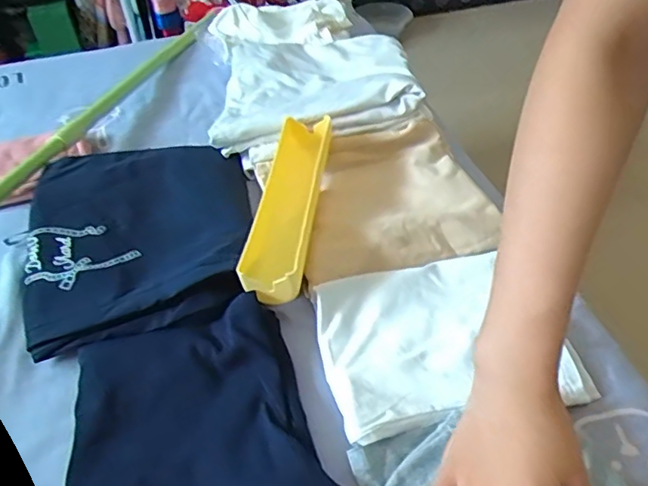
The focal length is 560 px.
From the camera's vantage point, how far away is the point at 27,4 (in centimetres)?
137.4

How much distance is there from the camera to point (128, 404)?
471mm

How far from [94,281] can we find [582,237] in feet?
1.426

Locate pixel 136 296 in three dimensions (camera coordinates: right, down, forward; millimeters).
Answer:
(-176, 50, 521)

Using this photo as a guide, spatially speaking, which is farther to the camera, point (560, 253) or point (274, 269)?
point (274, 269)

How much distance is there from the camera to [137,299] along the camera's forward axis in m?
0.517

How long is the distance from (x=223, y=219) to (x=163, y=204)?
0.258 ft

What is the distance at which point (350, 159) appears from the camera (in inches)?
27.38

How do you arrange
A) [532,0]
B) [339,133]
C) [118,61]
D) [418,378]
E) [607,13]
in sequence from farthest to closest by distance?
[532,0], [118,61], [339,133], [418,378], [607,13]

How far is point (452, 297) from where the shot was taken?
0.539 meters

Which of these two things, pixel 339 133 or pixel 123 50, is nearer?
pixel 339 133

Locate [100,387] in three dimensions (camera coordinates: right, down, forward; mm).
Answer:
(-194, 125, 482)

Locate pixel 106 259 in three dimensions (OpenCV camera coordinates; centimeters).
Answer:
(-21.8, 1.7, 55.9)

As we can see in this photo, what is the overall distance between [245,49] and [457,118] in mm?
1311

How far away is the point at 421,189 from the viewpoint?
64.5 centimetres

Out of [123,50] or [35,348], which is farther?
[123,50]

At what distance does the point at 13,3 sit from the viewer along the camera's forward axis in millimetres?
1360

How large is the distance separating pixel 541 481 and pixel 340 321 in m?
0.242

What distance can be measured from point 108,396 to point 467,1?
2.058 m

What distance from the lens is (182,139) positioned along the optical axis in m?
0.807

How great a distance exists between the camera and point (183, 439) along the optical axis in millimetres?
447

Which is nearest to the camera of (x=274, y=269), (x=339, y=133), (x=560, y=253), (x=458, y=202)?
(x=560, y=253)

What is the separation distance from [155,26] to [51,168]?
3.382ft
